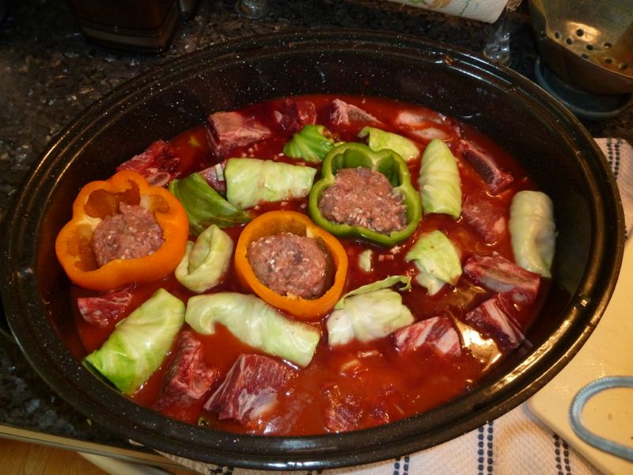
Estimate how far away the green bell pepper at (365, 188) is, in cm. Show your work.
Opposite edges: (308, 200), (420, 200)
Actual size ≈ 10.3 cm
Size in pixels = 420 − 308 = 112 px
Focal length ≈ 460 px
Distance = focal length × actual size / size in pixels = 460 × 10.3 / 112 = 42.3 cm
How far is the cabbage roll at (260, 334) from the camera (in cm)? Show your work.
Opposite edges: (187, 301), (317, 345)
Actual size ≈ 10.6 cm
Size in pixels = √((317 − 187)² + (345 − 301)²) = 137 px
Distance = focal length × actual size / size in pixels = 460 × 10.6 / 137 = 35.6 cm
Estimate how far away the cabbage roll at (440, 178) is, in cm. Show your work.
Opposite edges: (436, 138), (442, 214)
Actual size ≈ 6.9 cm
Size in pixels = √((442 − 436)² + (214 − 138)²) = 76 px
Distance = focal length × actual size / size in pixels = 460 × 6.9 / 76 = 41.8 cm
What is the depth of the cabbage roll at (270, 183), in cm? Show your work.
Opposite edges: (224, 172), (316, 172)
Actual size ≈ 8.3 cm
Size in pixels = 316 − 224 = 92 px
Distance = focal length × actual size / size in pixels = 460 × 8.3 / 92 = 41.5 cm
